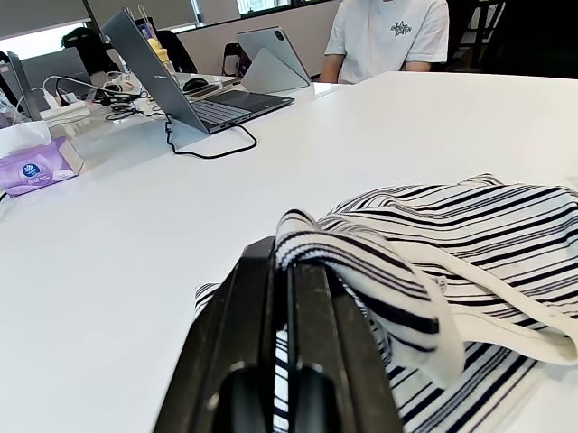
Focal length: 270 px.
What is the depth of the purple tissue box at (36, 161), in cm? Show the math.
Real span ≈ 7.2 cm
Edge pixels: (32, 148), (45, 185)
Span in the image = √((45 − 32)² + (185 − 148)²) = 39 px
Distance from the camera = focal length × real span ÷ span in the image = 270 × 7.2 ÷ 39 = 49.8 cm
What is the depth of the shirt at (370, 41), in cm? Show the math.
Real span ≈ 48.1 cm
Edge pixels: (329, 41), (447, 41)
Span in the image = 447 − 329 = 118 px
Distance from the camera = focal length × real span ÷ span in the image = 270 × 48.1 ÷ 118 = 110.1 cm
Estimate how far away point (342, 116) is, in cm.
59.4
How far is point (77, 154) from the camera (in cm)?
58.4
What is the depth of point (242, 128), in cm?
61.0
